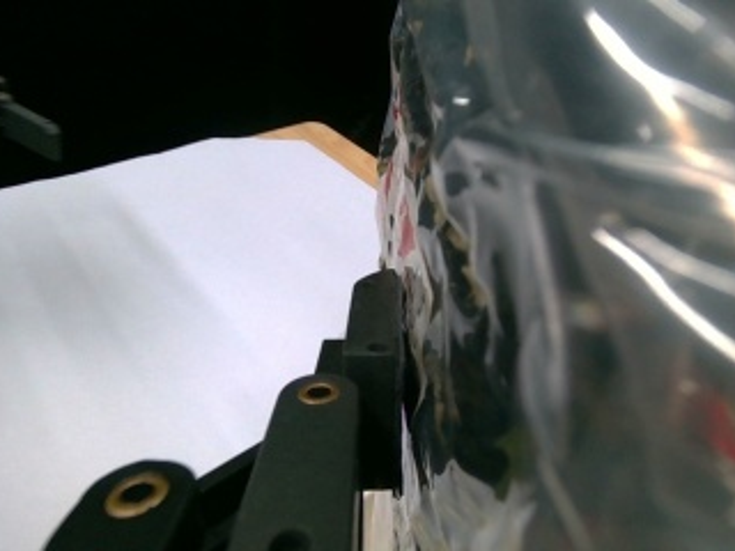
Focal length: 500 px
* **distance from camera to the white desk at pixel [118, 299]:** 18.3 in
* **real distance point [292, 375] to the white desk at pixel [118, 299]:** 7.2 in
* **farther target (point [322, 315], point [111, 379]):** point [322, 315]
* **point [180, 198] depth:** 23.3 in
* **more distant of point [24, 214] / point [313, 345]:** point [24, 214]
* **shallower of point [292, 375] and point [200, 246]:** point [292, 375]
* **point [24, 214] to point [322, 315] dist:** 13.7 in
